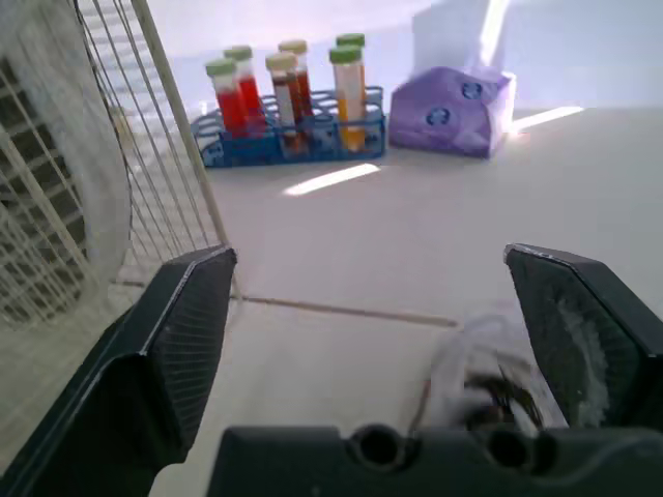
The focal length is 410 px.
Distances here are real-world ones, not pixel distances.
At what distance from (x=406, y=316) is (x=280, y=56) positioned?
34.7 centimetres

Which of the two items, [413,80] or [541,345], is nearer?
[541,345]

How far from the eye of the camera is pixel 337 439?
5.5 cm

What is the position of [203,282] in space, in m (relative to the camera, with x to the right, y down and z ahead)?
(-0.025, 0.007, 0.081)

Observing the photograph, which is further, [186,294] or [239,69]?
[239,69]

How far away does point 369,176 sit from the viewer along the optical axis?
46.6 cm

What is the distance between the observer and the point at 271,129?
50.3 centimetres

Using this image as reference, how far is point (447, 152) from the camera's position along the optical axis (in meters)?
0.484

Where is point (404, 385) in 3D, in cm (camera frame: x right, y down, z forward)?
(4.4, 8.0, 23.2)

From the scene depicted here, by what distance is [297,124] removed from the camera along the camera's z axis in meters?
0.499

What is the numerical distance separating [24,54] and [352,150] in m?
0.398

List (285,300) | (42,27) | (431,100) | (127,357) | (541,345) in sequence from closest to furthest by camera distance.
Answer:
(127,357)
(541,345)
(42,27)
(285,300)
(431,100)

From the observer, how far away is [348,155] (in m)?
0.506

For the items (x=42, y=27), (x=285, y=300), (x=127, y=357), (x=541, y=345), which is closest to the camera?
(x=127, y=357)

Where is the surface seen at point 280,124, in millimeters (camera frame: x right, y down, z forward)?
(-59, -153, 501)

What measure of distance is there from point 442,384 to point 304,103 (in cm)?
38.8

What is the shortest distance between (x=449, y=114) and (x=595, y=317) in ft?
1.372

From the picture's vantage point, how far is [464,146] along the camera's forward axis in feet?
1.505

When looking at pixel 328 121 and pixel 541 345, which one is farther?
pixel 328 121

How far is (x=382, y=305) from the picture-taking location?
0.956 ft

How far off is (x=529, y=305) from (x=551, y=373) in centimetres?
1.6

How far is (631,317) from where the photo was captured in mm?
62

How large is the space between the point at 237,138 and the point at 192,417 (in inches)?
18.73
